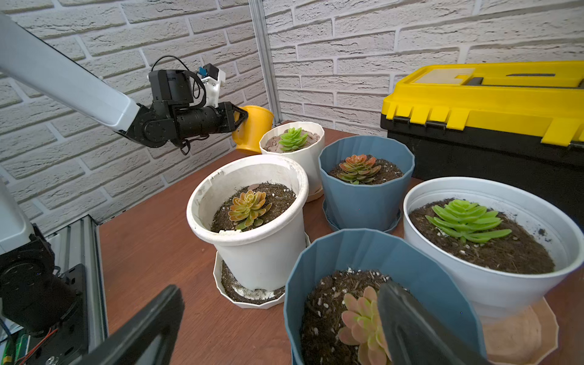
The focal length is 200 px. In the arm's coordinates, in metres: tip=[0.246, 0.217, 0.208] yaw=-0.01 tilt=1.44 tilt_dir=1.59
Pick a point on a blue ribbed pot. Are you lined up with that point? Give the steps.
Blue ribbed pot: pixel (363, 249)
Where the gripper would land if lowered straight down: below the picture
Offset right in the picture ≈ 0.066 m
Offset up in the picture ≈ 0.094 m
Picture right, in the arm's axes = (cos(yaw), sin(yaw)) = (cos(-0.01), sin(-0.01)) = (1.000, -0.010)
Picture up, in the arm's axes = (-sin(yaw), cos(yaw)) = (0.010, 1.000)
Move = offset right × picture right + offset up × picture up = 0.066 × (1.000, -0.010) + 0.094 × (0.010, 1.000) = (0.067, 0.093) m
Target = tip + move = (0.246, 0.217) + (0.067, 0.093) = (0.313, 0.310) m
Distance to move = √(0.067² + 0.093²) = 0.115 m
Lined up (within 0.02 m)? 0.115 ≥ 0.02, so no
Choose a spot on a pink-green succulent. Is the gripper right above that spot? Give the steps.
Pink-green succulent: pixel (359, 318)
Where the gripper would land if lowered straight down: below the picture
Offset right in the picture ≈ 0.044 m
Offset up in the picture ≈ 0.030 m
Picture right, in the arm's axes = (cos(yaw), sin(yaw)) = (cos(-0.01), sin(-0.01)) = (1.000, -0.010)
Picture up, in the arm's axes = (-sin(yaw), cos(yaw)) = (0.010, 1.000)
Move = offset right × picture right + offset up × picture up = 0.044 × (1.000, -0.010) + 0.030 × (0.010, 1.000) = (0.044, 0.030) m
Target = tip + move = (0.246, 0.217) + (0.044, 0.030) = (0.290, 0.247) m
Distance to move = √(0.044² + 0.030²) = 0.053 m
Lined up (within 0.02 m)? 0.053 ≥ 0.02, so no
